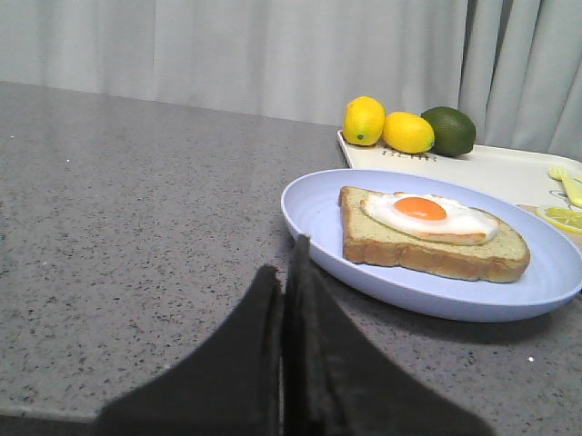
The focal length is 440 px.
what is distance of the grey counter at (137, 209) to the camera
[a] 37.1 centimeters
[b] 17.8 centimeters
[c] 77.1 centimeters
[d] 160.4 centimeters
[a] 37.1 centimeters
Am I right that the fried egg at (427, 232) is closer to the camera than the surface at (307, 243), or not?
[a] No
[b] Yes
[a] No
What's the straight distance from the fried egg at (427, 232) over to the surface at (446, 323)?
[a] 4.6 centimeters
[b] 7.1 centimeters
[b] 7.1 centimeters
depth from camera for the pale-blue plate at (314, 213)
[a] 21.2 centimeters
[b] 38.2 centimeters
[b] 38.2 centimeters
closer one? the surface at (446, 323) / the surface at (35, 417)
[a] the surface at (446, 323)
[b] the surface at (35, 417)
[b] the surface at (35, 417)
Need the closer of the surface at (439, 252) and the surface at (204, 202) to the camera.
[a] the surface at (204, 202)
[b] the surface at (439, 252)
[b] the surface at (439, 252)
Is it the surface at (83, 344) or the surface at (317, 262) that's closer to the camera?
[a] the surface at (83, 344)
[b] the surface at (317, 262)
[a] the surface at (83, 344)
